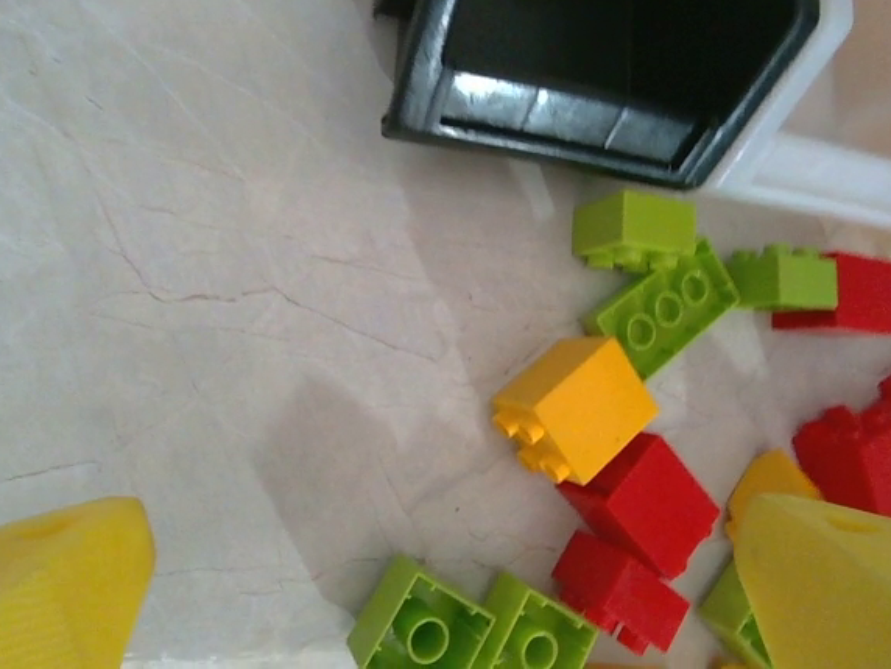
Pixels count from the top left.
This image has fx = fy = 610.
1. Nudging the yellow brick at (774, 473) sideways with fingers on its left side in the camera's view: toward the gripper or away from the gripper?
Away from the gripper
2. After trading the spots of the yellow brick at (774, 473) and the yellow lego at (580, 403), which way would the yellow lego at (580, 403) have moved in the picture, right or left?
Right
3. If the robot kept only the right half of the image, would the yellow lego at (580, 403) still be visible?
Yes
